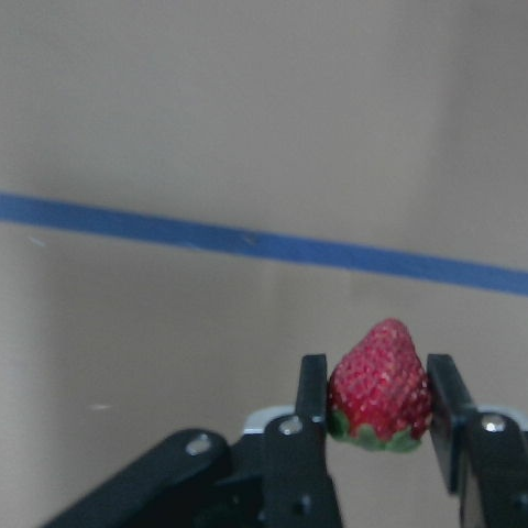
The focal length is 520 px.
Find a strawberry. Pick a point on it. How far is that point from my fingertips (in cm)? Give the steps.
Where the fingertips would meet: at (378, 387), depth ~ 15.9 cm
Strawberry: at (377, 387), depth ~ 13.4 cm
Forward = object depth - fingertip depth = 13.4 - 15.9 = -2.5 cm
Right of the fingertips ~ -0.2 cm
Down from the fingertips ~ -0.6 cm
Distance = sqrt(forward**2 + right**2 + down**2) = sqrt((-2.5)**2 + (-0.2)**2 + (-0.6)**2) = 2.6 cm
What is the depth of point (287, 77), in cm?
17.0
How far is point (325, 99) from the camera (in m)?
0.173
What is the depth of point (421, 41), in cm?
17.1
